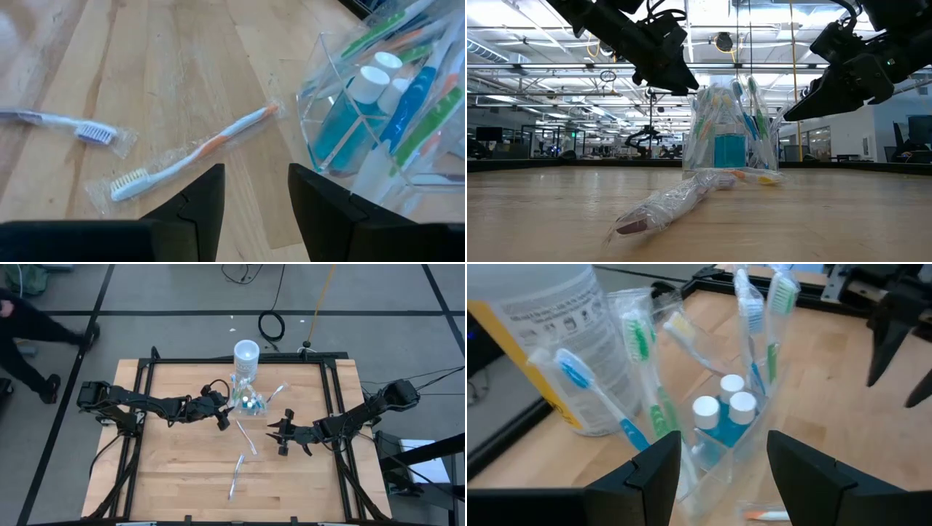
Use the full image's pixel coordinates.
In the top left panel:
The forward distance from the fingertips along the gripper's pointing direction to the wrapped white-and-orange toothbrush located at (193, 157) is 3.4 inches.
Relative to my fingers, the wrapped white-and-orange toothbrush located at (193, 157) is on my left.
